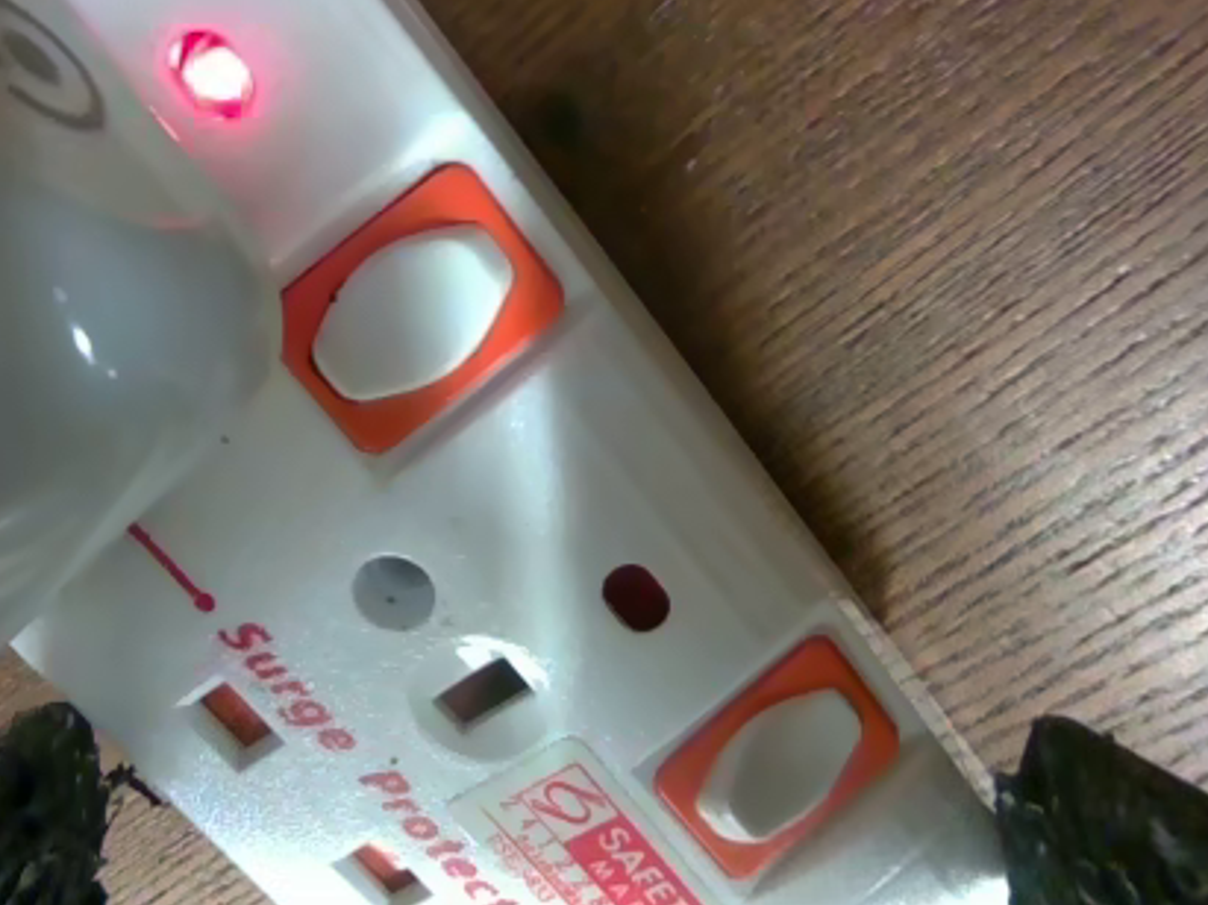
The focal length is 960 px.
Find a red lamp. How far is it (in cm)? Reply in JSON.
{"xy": [210, 74], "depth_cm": 7.1}
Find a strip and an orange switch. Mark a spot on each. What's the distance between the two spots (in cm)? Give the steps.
Strip: at (512, 647), depth ≈ 8.6 cm
Orange switch: at (418, 312), depth ≈ 7.7 cm
Offset in the image plane ≈ 3.0 cm
Depth offset = 8.6 - 7.7 = 0.9 cm
Straight-line distance = √(offset in the image plane² + depth offset²) = √(3.0² + 0.9²) = 3.1 cm
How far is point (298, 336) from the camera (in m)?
0.077
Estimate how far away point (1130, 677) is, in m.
0.112
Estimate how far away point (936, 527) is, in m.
0.107
